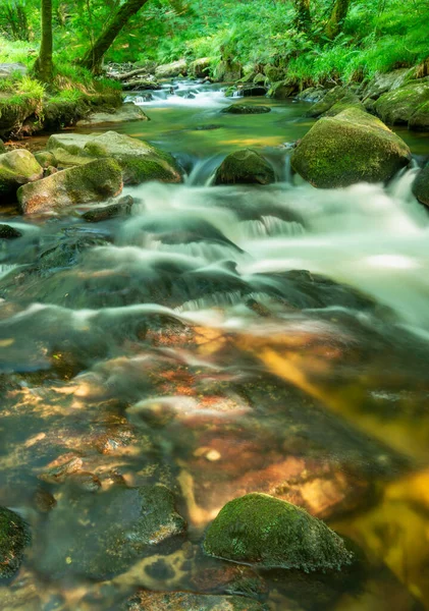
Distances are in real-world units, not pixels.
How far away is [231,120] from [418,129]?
5.00 metres

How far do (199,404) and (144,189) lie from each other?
17.0ft

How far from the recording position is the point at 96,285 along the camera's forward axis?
4.59m

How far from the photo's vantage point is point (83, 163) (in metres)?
7.52

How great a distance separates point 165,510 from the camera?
2129 mm

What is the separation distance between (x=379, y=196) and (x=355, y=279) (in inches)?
97.3

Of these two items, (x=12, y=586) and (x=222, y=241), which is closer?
(x=12, y=586)

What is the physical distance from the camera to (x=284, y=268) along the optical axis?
5.44 metres

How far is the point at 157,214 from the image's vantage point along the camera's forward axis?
6559 millimetres

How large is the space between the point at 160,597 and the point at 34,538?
2.12ft

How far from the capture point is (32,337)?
381 centimetres

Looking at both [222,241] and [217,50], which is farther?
[217,50]

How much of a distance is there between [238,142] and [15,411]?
26.8ft

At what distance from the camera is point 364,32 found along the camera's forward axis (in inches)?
570

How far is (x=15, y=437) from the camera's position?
8.54 ft

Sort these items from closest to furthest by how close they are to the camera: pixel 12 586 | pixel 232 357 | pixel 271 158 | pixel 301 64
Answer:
1. pixel 12 586
2. pixel 232 357
3. pixel 271 158
4. pixel 301 64

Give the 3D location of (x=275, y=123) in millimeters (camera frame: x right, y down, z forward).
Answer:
(1541, -4586, 11461)

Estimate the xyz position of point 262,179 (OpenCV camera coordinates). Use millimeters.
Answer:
(776, -2039, 7367)

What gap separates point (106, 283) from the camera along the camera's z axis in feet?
15.2

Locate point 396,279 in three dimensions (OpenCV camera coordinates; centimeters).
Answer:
(204, -29, 509)

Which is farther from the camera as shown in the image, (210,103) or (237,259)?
(210,103)

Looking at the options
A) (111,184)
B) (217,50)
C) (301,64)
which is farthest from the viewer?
(217,50)

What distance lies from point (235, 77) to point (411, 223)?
18.9 meters
